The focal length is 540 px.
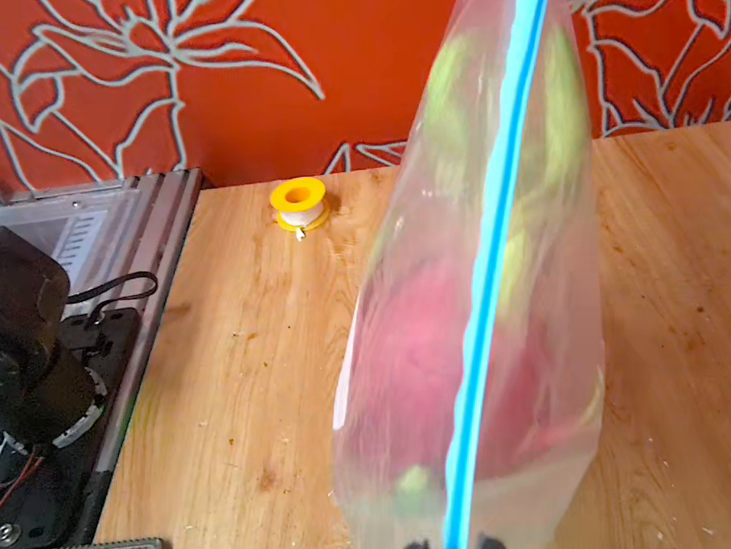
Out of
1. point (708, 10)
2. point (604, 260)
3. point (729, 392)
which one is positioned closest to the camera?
point (729, 392)

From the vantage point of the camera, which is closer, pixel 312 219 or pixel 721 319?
pixel 721 319

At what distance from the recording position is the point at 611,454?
0.371m

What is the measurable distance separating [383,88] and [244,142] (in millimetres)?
180

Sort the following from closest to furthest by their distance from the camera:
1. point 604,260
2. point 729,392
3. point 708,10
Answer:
point 729,392 < point 604,260 < point 708,10

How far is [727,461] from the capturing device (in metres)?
0.349

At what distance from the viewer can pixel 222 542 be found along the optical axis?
0.393 meters

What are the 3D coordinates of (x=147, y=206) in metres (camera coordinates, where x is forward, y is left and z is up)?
(0.674, 0.243, 0.074)

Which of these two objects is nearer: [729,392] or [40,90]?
[729,392]

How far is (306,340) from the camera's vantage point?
1.627 feet

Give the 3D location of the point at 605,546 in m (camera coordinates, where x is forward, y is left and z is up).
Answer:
(0.333, -0.157, -0.166)

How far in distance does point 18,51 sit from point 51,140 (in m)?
0.099

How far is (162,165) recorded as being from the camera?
710 millimetres

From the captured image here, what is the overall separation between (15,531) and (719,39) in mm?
811

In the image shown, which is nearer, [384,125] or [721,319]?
[721,319]

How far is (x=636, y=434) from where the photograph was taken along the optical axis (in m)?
0.376

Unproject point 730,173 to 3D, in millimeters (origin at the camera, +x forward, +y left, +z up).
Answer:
(542, -408, 105)

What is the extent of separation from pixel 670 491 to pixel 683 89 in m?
0.505

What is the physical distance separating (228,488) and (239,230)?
0.276 meters

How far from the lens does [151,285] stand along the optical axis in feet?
1.898

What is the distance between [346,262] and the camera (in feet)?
1.818

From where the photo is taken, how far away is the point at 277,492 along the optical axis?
1.337 feet

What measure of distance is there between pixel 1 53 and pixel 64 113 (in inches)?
2.86
